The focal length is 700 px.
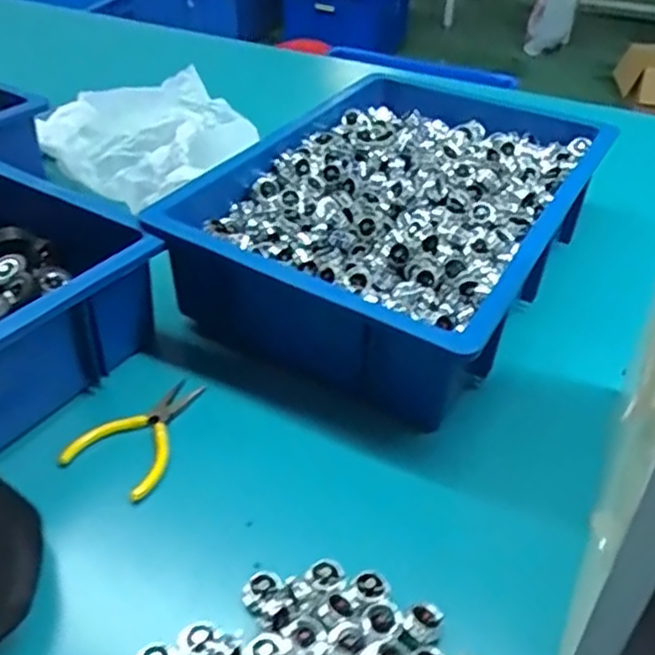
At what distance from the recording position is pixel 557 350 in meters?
0.690

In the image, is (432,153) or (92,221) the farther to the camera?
(432,153)

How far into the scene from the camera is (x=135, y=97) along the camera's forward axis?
1.031m

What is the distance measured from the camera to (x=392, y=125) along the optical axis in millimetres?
817

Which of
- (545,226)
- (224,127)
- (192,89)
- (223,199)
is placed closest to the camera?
(545,226)

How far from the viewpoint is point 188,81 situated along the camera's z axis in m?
1.085

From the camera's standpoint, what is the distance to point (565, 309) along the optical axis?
0.737 m

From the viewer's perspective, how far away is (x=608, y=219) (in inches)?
31.47

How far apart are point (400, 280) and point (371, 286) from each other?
27 millimetres

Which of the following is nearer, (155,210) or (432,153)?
(155,210)

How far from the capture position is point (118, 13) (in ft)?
7.019

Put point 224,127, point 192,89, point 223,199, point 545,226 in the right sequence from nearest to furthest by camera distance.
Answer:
point 545,226 < point 223,199 < point 224,127 < point 192,89

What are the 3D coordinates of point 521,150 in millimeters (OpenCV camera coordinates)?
(216, -196, 775)

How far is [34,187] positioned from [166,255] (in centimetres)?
15.8

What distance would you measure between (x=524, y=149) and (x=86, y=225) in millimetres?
475

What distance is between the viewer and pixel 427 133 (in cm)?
72.7

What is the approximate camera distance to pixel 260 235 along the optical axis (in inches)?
26.12

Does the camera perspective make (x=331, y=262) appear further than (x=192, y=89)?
No

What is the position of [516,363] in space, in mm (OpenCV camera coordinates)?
(175, 33, 644)

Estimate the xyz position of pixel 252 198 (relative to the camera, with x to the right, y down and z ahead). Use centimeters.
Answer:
(-7.4, -12.7, 68.8)

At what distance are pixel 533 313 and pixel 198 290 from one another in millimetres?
333

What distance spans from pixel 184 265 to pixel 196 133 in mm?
271

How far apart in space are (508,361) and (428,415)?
0.114 m
